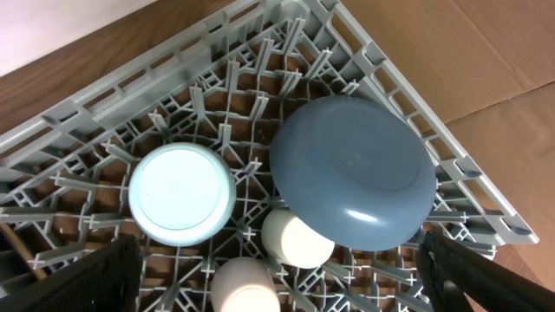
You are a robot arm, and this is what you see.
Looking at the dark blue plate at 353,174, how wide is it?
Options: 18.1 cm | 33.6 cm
18.1 cm
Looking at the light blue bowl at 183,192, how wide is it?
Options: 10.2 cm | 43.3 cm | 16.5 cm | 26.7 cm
10.2 cm
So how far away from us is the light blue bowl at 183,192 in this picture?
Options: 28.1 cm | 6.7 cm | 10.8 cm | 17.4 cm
28.1 cm
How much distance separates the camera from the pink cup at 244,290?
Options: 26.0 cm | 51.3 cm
26.0 cm
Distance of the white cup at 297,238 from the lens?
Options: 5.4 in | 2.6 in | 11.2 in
11.2 in
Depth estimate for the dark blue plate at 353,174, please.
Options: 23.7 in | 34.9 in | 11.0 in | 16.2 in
11.0 in
